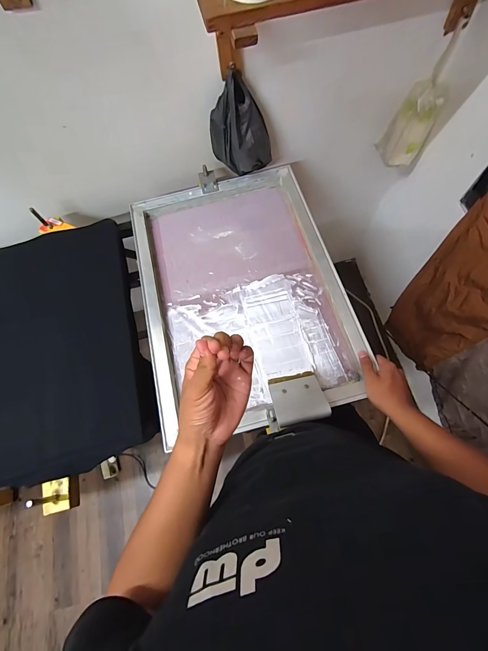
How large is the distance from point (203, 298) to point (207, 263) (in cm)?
10.4

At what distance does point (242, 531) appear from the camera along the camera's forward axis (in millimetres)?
280

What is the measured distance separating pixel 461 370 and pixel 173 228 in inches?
40.42

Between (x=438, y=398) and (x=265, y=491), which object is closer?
(x=265, y=491)

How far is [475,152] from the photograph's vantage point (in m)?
0.814

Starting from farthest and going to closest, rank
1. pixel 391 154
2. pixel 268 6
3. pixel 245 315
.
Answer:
pixel 391 154, pixel 245 315, pixel 268 6

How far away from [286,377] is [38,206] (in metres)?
0.902

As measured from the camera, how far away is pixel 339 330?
713 mm

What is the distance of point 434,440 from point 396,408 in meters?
0.093

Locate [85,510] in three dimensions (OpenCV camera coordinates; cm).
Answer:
(-70.0, 81.8, 138.1)

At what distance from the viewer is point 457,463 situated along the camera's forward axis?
0.438m

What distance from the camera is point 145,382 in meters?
0.742

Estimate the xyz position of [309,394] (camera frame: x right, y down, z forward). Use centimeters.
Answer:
(12.8, 13.4, 60.9)

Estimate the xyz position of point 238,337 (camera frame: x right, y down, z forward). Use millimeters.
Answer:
(-7, 15, 384)

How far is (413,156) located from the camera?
3.293ft

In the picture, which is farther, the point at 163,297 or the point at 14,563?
the point at 14,563

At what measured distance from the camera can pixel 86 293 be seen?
2.372ft

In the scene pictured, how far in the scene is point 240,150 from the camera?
2.646 feet

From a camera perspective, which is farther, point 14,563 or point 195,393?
point 14,563

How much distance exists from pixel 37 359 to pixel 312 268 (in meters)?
0.707

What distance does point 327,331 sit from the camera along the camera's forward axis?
71.3cm

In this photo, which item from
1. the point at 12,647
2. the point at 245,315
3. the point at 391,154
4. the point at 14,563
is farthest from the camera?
the point at 14,563
